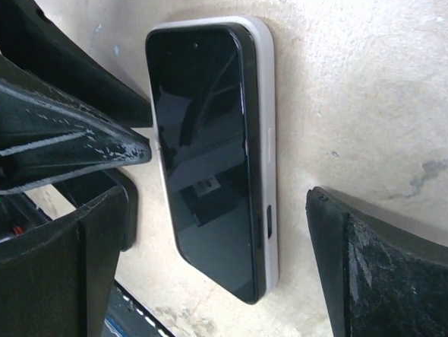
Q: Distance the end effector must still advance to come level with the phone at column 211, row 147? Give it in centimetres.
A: roughly 2.3 centimetres
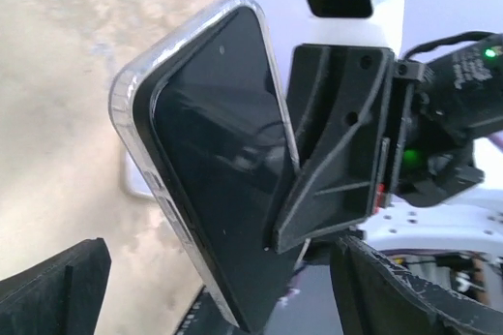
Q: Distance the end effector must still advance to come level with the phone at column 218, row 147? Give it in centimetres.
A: roughly 3.2 centimetres
